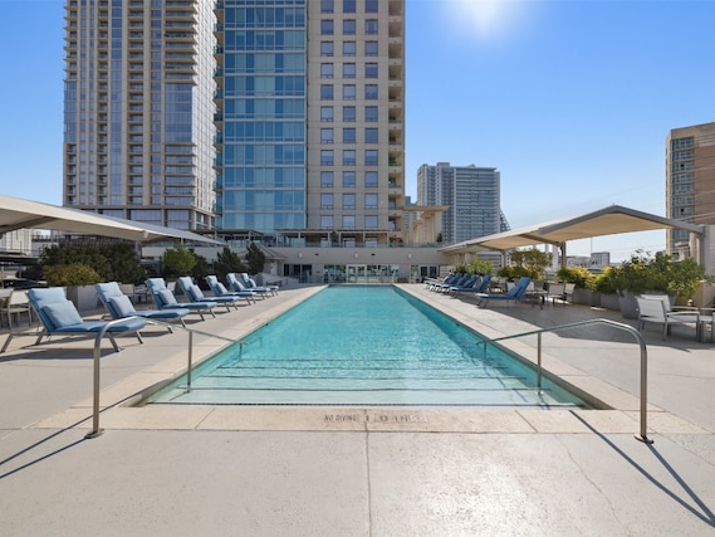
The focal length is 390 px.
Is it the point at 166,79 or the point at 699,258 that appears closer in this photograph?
the point at 699,258

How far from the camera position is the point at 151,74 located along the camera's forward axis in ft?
242

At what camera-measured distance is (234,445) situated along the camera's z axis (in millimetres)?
2880

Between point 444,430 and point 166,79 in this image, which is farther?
point 166,79

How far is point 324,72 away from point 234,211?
18.3 metres

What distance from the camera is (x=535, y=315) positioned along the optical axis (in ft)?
35.3

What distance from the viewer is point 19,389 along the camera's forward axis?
163 inches

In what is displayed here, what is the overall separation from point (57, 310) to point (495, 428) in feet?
21.4

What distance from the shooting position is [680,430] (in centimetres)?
313

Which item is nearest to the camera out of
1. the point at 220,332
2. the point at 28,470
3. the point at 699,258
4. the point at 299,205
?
the point at 28,470

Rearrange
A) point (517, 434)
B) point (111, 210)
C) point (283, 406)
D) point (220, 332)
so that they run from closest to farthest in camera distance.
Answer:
point (517, 434) < point (283, 406) < point (220, 332) < point (111, 210)

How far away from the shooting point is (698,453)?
9.11ft

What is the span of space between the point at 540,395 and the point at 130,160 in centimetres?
8592

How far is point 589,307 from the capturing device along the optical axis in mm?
12504

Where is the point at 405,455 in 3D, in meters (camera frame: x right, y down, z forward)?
(0.33, 1.31, 2.75)

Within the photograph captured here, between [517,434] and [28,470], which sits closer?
[28,470]

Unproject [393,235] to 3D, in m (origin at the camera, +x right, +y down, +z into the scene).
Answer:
(4.22, -3.78, 45.34)

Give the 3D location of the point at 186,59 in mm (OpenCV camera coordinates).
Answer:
(-32389, -39522, 74306)

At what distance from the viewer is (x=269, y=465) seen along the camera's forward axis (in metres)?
2.60

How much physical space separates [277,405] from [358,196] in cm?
4026

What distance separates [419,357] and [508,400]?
2473 millimetres

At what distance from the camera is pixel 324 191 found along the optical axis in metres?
43.2

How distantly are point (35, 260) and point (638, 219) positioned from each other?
42.4 metres
